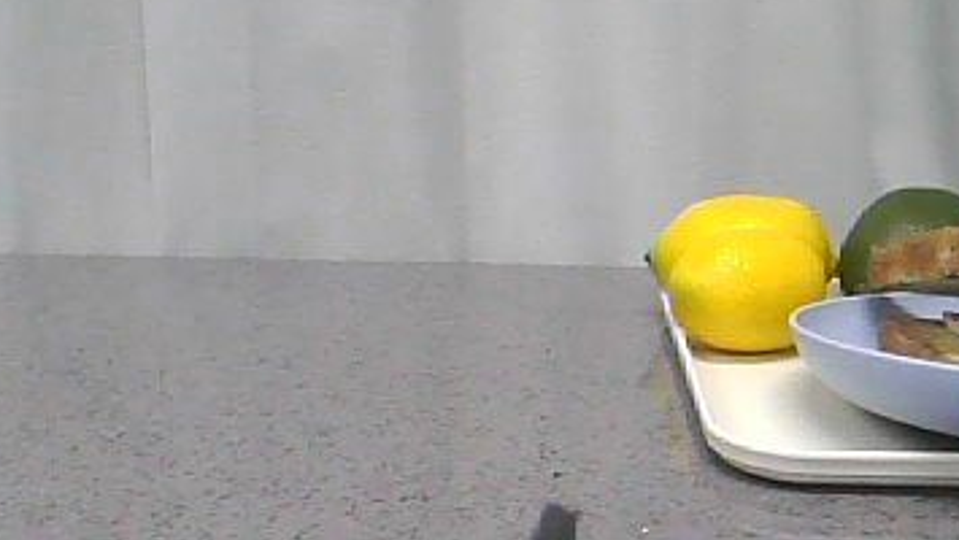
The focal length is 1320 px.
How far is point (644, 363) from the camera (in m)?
0.596
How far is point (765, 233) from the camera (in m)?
0.603
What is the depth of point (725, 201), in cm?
64.9
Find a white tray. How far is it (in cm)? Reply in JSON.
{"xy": [773, 422], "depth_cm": 51.3}
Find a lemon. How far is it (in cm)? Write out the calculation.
Location: (738, 287)
Edge pixels: (668, 290), (825, 290)
Apparent span = 825 - 668 = 157 px
Real span ~ 6.9 cm
Distance from the camera = focal length * real span / apparent span = 1320 * 6.9 / 157 = 58.0 cm
